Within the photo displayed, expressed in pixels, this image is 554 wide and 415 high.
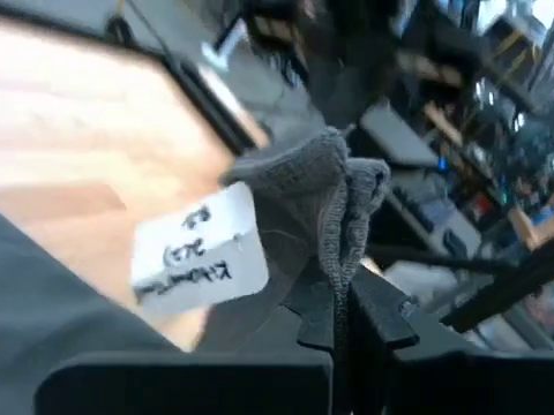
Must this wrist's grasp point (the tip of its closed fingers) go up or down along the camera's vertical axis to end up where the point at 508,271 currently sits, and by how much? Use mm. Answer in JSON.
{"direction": "down", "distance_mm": 70}

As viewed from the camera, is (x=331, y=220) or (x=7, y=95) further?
(x=7, y=95)

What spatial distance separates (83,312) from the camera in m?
0.331

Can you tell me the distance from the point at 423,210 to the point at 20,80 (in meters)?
0.888

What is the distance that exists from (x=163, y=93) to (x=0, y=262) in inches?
18.04

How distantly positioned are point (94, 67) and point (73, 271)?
15.53 inches

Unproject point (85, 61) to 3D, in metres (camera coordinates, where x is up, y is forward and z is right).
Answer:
(0.231, 0.602, -0.301)

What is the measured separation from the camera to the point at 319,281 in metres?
0.085

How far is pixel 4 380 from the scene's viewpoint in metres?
0.264

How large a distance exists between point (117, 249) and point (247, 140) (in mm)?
410

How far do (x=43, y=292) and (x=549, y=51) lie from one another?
14.757 ft

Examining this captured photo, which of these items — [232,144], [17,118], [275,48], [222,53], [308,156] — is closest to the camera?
[308,156]

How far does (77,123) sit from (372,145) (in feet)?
2.251

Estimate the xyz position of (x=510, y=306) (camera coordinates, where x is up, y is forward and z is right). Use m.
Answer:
(-0.139, 0.507, 0.329)

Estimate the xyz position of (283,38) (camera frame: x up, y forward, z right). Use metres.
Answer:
(0.139, 0.308, 0.005)

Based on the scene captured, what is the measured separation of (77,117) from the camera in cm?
50.1

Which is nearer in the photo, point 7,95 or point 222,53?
point 7,95

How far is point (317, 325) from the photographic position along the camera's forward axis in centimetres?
6.5

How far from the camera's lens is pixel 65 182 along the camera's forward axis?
1.364ft

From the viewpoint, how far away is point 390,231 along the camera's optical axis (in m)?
0.909

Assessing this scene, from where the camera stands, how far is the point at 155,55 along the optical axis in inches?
29.78

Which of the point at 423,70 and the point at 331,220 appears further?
the point at 423,70

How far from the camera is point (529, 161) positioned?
3698 mm

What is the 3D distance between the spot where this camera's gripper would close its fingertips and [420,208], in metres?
0.950

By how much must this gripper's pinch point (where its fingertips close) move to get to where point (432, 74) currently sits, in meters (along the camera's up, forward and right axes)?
(0.118, 0.159, 0.099)

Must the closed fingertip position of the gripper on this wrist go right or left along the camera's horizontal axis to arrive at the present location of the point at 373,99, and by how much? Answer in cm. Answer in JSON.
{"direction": "right", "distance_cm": 5.9}

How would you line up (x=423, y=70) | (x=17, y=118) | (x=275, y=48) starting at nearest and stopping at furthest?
(x=423, y=70), (x=275, y=48), (x=17, y=118)
